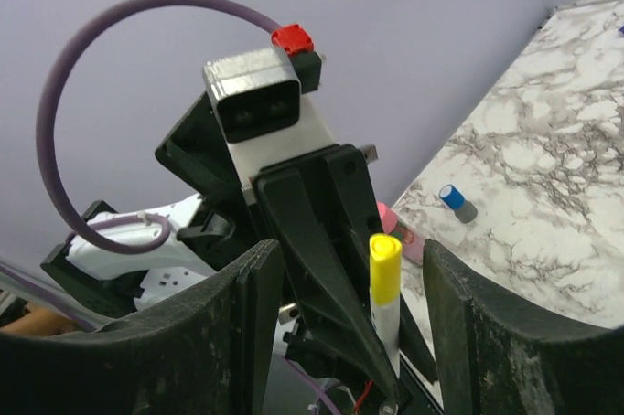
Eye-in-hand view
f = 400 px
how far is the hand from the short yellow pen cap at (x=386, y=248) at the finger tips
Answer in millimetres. Looks like 14 mm.
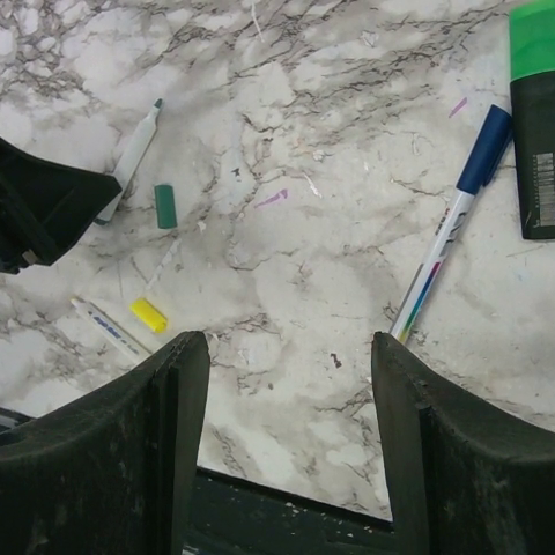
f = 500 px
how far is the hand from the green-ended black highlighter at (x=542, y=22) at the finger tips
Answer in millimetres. Looks like 184 mm.
